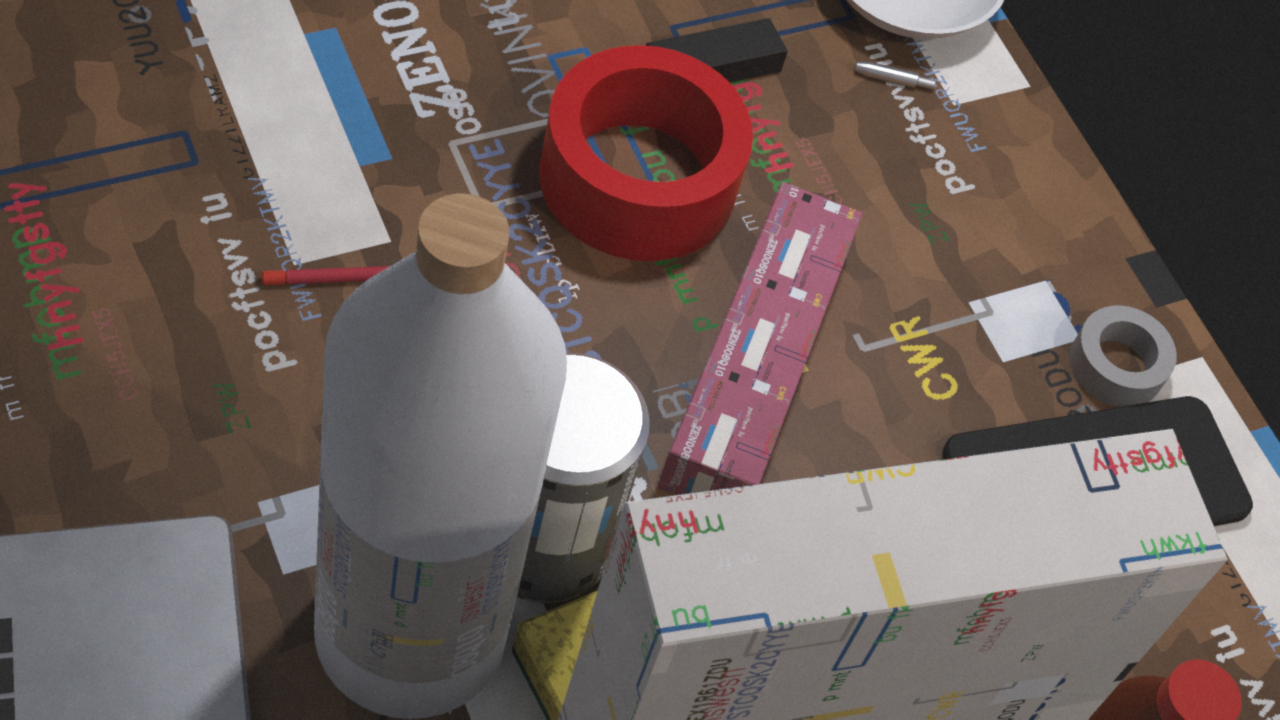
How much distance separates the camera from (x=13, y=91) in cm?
104.6

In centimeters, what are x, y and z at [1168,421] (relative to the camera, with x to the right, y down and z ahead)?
(27.5, 3.2, 103.5)

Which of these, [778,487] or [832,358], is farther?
[832,358]

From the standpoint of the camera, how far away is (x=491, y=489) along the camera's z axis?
725 millimetres

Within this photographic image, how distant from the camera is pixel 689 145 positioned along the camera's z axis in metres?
1.093

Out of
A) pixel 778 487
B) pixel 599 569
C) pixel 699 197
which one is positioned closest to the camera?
pixel 778 487

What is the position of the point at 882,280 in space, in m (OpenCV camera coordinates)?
(0.130, -0.043, 1.066)

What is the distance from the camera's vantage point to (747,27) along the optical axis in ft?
3.689

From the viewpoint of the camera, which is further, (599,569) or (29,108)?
(29,108)

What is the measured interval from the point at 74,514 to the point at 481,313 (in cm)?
33.5

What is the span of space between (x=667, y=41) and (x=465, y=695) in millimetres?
405

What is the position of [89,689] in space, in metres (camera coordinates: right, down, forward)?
(-0.239, 0.143, 0.864)

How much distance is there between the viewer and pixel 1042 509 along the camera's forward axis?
65.3 centimetres

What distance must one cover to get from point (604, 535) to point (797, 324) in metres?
0.173

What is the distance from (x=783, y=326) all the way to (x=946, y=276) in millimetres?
126

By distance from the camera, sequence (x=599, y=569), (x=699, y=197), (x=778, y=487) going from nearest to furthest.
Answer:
(x=778, y=487)
(x=599, y=569)
(x=699, y=197)

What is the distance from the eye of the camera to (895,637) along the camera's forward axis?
0.645m

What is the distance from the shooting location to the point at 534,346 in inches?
27.59

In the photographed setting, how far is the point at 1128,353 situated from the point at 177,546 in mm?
506

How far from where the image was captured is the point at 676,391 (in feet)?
3.307

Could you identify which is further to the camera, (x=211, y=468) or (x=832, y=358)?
(x=832, y=358)

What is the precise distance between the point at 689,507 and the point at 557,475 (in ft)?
0.676

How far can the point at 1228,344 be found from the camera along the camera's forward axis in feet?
6.329
